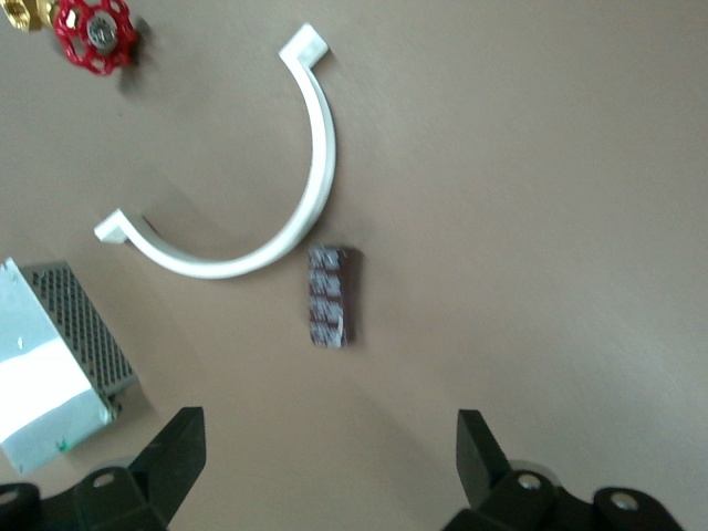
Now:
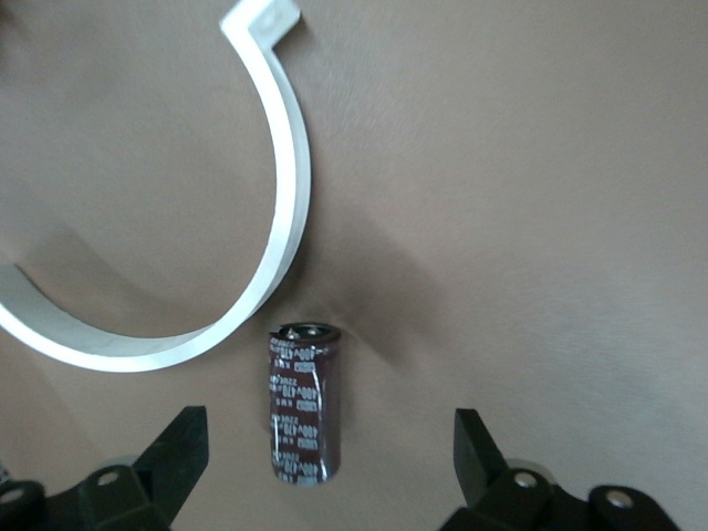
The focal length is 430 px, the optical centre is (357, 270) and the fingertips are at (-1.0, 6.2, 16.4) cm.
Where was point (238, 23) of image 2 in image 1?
[290, 54]
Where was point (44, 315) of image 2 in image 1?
[157, 241]
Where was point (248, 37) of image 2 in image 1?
[296, 61]
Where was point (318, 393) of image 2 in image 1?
[341, 284]
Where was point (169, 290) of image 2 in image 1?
[237, 227]
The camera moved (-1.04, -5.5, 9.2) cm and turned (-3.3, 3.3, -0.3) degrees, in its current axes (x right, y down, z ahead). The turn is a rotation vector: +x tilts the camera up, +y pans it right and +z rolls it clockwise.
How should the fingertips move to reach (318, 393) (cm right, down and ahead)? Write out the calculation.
In image 1: (341, 284)
Lens distortion: small
Corrected for the turn = (341, 284) rotated by (3.3, -3.3, 0.3) degrees = (316, 259)
Disparity in y = 259 − 393 = -134 px
Pixels from centre = 259 − 270 = -11 px
Depth = (focal length × move down − pixels from centre × move ahead) / disparity = (430 × (-5.5) − (-11) × 9.2) / (-134) = (-2365 − (-101.2)) / (-134) = -2263.8 / (-134) = 16.9 cm
Right of the camera = (x − centre x) × depth / focal length = (318 − 357) × 16.9 / 430 = -1.5 cm
Down from the camera = (y − centre y) × depth / focal length = (393 − 270) × 16.9 / 430 = 4.8 cm
Offset = (right, down, depth) − fingertips = (-1.5, 4.8, 16.9) − (-1.0, 6.2, 16.4) = (-0.5, -1.4, 0.5) cm
Between the fingers? maybe
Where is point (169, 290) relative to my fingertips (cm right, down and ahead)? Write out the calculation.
In image 1: (237, 227)
Lens distortion: small
Corrected for the turn = (237, 227) rotated by (3.3, -3.3, 0.3) degrees = (209, 200)
Disparity in y = 200 − 290 = -90 px
Pixels from centre = 200 − 270 = -70 px
Depth = (focal length × move down − pixels from centre × move ahead) / disparity = (430 × (-5.5) − (-70) × 9.2) / (-90) = (-2365 − (-644)) / (-90) = -1721 / (-90) = 19.1 cm
Right of the camera = (x − centre x) × depth / focal length = (169 − 357) × 19.1 / 430 = -8.4 cm
Down from the camera = (y − centre y) × depth / focal length = (290 − 270) × 19.1 / 430 = 0.9 cm
Offset = (right, down, depth) − fingertips = (-8.4, 0.9, 19.1) − (-1.0, 6.2, 16.4) = (-7.4, -5.3, 2.7) cm
Between the fingers? no
